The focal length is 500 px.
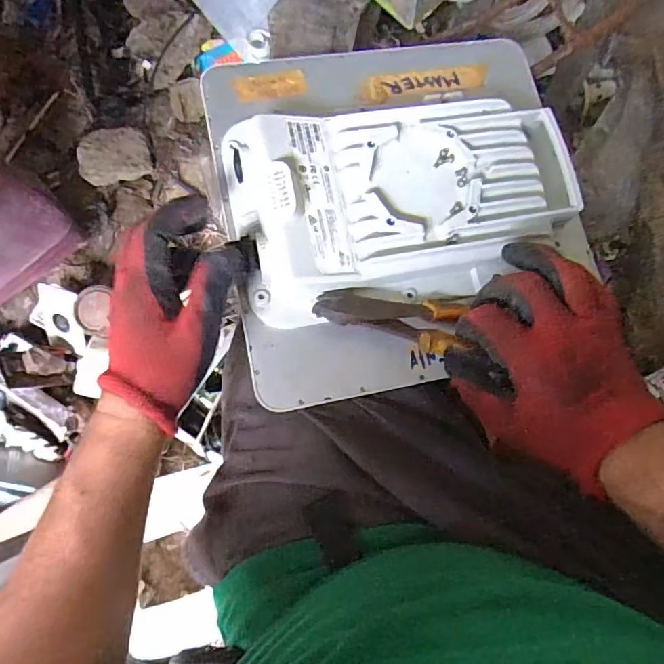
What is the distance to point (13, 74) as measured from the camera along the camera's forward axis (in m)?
0.887

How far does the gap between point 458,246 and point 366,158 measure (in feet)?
0.328

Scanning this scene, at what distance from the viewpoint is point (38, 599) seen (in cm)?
28.9

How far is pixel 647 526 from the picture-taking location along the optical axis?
0.287 metres

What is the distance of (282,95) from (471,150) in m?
0.171

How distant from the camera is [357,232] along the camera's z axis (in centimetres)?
38.0

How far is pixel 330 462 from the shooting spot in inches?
14.37

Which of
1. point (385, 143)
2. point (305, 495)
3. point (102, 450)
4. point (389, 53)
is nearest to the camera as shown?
point (102, 450)

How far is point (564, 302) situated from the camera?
0.320m

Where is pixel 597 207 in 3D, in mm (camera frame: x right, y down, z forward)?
(242, -113, 454)

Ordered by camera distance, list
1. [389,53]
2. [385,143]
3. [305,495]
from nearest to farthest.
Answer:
[305,495] < [385,143] < [389,53]

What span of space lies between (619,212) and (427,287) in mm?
197

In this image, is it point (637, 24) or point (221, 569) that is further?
point (637, 24)

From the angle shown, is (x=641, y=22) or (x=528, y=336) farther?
(x=641, y=22)

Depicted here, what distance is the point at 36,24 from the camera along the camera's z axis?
87.5 cm

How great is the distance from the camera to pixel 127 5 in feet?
2.888

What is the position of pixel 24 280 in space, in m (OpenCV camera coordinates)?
(-0.466, -0.078, 0.754)

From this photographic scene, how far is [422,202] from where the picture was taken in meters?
0.395

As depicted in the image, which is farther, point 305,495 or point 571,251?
point 571,251

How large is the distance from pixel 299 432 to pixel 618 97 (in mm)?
427

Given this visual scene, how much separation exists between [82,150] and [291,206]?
2.042ft

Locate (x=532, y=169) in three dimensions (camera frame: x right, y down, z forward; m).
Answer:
(0.165, -0.133, 0.409)

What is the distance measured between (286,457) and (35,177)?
2.548 ft
